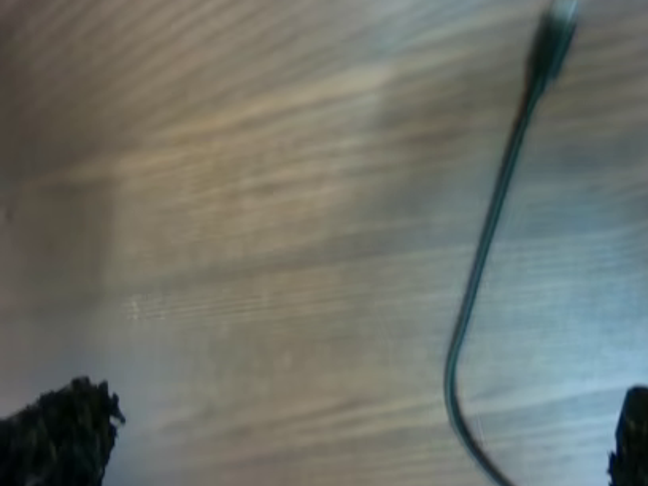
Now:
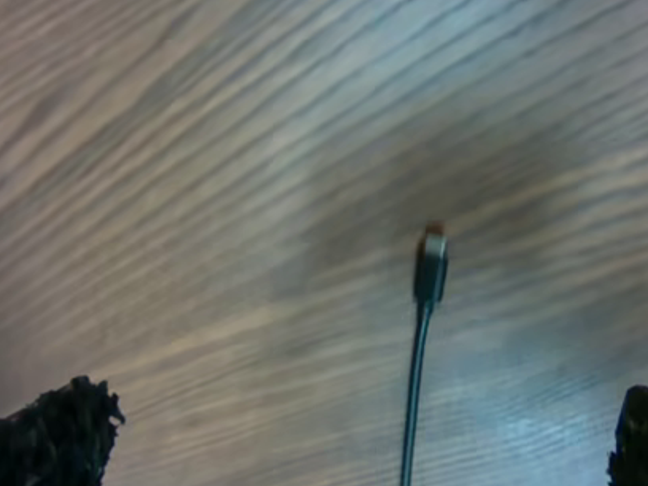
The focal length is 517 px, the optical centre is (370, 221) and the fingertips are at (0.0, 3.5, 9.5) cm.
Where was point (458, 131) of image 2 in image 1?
out of view
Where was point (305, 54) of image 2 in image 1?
out of view
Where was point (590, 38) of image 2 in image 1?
out of view
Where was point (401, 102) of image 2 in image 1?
out of view
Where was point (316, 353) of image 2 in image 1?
[403, 128]
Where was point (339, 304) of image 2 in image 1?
[435, 72]
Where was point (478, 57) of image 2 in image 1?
out of view
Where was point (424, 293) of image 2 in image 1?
[539, 67]
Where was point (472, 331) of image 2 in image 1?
[577, 122]
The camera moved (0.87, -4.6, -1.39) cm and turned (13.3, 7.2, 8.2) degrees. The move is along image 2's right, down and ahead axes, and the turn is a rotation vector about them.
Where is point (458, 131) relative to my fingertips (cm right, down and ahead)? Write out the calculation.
In image 1: out of view, so can't triangulate
Depth by eye ≈ 19.7 cm
Right of the camera = (x − centre x) × depth ÷ focal length = (458 − 370) × 19.7 ÷ 517 = 3.4 cm
Down from the camera = (y − centre y) × depth ÷ focal length = (131 − 221) × 19.7 ÷ 517 = -3.4 cm
From the fingertips = (right, down, depth) − fingertips = (3.4, -3.4, 19.7) − (0.0, 3.5, 9.5) = (3.4, -6.9, 10.2) cm
If I closed now, would that point be between the fingertips? no
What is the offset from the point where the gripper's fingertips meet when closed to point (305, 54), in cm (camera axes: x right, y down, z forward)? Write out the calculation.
In image 1: out of view, so can't triangulate
Depth by eye ≈ 20.1 cm
Right of the camera = (x − centre x) × depth ÷ focal length = (305 − 370) × 20.1 ÷ 517 = -2.5 cm
Down from the camera = (y − centre y) × depth ÷ focal length = (54 − 221) × 20.1 ÷ 517 = -6.5 cm
From the fingertips = (right, down, depth) − fingertips = (-2.5, -6.5, 20.1) − (0.0, 3.5, 9.5) = (-2.5, -10.0, 10.6) cm
If I closed now, would that point be between the fingertips? no
